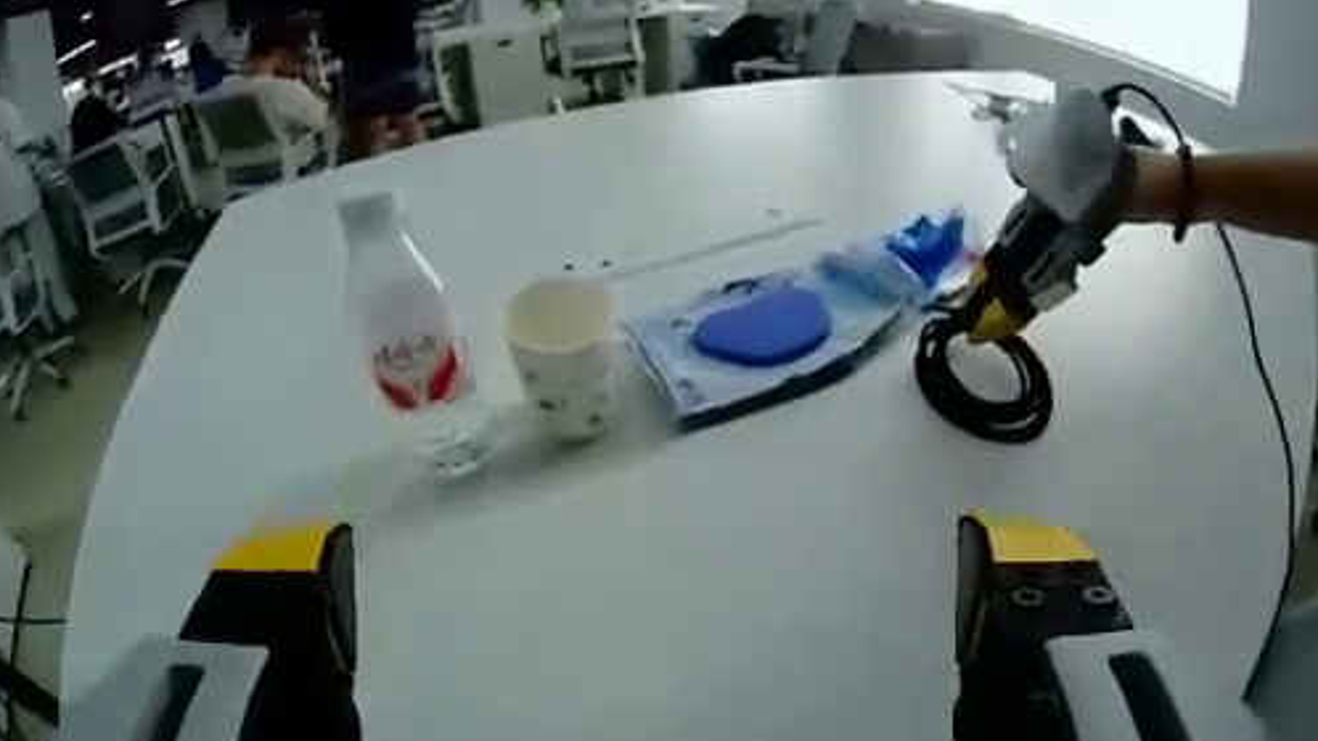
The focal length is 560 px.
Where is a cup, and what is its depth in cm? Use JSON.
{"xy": [562, 324], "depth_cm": 33.7}
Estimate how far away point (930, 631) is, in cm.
20.4
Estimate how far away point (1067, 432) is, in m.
0.289
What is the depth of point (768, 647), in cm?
21.3
